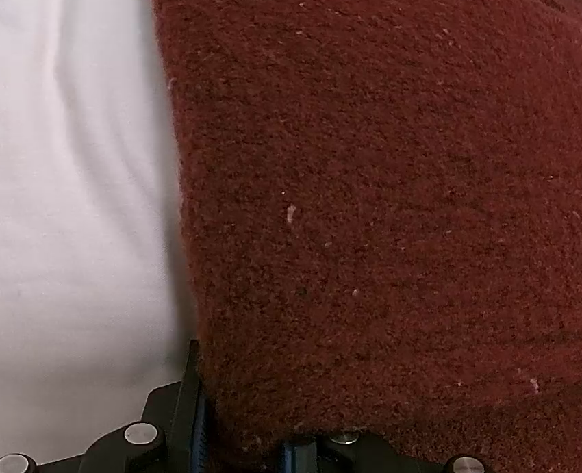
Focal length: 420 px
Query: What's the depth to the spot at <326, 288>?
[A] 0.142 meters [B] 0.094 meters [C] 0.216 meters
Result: [B]
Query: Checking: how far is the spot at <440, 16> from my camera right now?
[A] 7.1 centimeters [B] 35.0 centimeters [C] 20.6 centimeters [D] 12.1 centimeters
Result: [D]
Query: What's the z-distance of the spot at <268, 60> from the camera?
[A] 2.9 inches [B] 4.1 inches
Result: [B]
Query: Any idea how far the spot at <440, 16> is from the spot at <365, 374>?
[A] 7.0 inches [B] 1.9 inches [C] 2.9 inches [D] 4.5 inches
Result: [D]
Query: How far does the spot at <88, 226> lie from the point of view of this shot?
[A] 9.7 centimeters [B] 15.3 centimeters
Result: [A]
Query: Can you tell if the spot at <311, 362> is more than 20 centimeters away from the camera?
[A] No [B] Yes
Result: [A]
